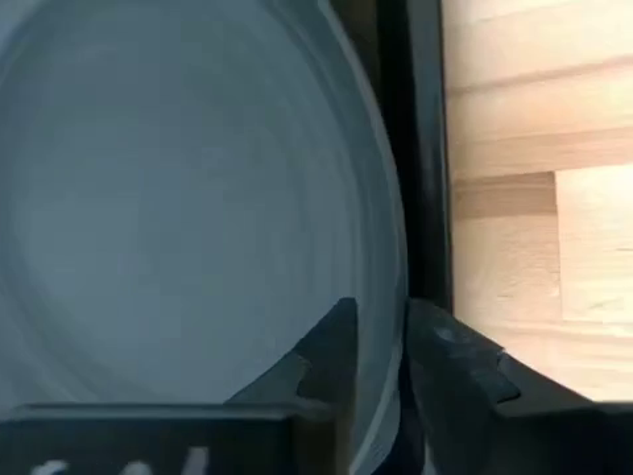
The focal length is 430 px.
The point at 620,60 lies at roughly eleven centimetres from the camera.
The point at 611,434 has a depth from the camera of three centimetres.
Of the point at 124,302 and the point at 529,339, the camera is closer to the point at 529,339.
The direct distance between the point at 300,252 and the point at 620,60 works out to ten centimetres.
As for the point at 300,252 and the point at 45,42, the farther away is the point at 45,42.
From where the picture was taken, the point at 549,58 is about eleven centimetres away.
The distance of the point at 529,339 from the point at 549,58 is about eight centimetres.
